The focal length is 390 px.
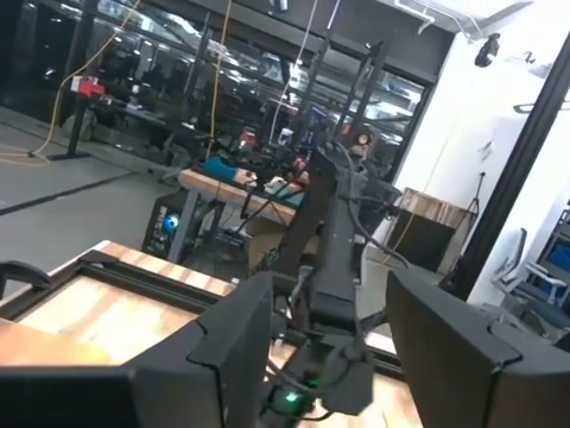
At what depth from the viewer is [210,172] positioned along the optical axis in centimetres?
216.2

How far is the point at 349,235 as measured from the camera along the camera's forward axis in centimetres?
52.1

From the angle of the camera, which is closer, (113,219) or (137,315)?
(137,315)

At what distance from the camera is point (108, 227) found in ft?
10.132

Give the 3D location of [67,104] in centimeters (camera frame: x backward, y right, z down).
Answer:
(-461.4, -256.6, -129.5)

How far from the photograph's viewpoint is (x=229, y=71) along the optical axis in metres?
4.637

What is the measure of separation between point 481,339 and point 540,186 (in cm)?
480.8

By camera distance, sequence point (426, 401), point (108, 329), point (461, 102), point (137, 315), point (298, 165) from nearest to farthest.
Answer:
point (426, 401), point (108, 329), point (137, 315), point (298, 165), point (461, 102)

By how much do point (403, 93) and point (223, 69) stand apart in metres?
2.192

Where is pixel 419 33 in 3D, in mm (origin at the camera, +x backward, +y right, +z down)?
(-4538, 1614, -2152)

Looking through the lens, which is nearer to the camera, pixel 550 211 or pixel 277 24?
pixel 550 211

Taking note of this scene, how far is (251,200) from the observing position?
2.032m

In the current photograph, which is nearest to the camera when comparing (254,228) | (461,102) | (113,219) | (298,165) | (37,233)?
(254,228)

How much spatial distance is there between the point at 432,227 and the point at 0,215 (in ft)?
14.523

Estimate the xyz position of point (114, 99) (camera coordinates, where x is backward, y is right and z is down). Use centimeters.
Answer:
(-433.0, -188.6, -127.0)

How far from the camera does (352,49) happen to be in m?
4.606

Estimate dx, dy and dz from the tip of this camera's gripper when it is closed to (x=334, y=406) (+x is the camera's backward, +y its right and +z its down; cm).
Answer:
(-28.4, 3.7, 17.9)

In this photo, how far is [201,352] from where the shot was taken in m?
0.062

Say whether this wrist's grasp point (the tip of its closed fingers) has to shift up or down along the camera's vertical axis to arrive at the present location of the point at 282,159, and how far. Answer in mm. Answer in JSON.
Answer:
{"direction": "up", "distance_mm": 345}

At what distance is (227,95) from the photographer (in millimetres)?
4646

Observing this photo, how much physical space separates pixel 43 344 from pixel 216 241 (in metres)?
2.517

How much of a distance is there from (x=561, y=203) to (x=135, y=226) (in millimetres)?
4293

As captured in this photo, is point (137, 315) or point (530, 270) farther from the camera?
point (530, 270)

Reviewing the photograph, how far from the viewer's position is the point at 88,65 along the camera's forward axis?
14.987ft

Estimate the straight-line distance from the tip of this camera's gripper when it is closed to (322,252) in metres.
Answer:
0.402

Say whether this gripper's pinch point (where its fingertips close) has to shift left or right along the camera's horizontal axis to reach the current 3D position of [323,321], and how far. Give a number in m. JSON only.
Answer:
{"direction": "right", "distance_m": 0.033}

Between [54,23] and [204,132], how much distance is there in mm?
2114
